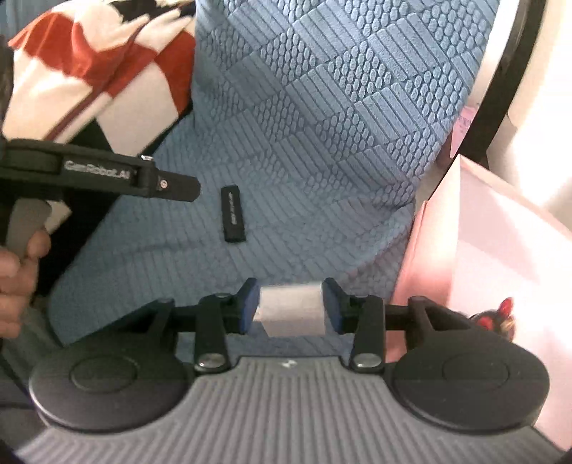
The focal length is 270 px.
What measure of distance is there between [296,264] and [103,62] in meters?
0.303

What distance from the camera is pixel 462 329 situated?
2.70 inches

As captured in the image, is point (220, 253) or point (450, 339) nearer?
point (450, 339)

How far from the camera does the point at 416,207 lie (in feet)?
0.993

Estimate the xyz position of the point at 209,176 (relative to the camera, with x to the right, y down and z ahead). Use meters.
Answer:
(-0.097, -0.064, 0.301)

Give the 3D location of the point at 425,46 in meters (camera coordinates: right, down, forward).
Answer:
(0.129, -0.176, 0.188)

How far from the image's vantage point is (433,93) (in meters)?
0.217

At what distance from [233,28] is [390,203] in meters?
0.288

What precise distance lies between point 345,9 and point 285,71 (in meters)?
0.104

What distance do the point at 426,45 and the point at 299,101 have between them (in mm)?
160

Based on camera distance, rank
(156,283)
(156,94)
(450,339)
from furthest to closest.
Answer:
(156,94)
(156,283)
(450,339)

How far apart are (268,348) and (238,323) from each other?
118 mm

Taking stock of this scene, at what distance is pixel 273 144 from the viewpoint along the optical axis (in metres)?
0.325

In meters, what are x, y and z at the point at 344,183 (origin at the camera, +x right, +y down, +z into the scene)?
(0.066, -0.057, 0.323)

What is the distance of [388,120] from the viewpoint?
0.261 m

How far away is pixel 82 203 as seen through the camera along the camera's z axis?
22.5 cm

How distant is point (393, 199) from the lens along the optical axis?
0.309 metres

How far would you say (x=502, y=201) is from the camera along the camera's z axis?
229 millimetres

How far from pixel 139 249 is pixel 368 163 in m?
0.270

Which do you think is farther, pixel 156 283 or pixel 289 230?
pixel 289 230

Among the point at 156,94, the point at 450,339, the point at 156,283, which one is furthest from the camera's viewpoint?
the point at 156,94

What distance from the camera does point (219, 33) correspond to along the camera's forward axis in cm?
25.0
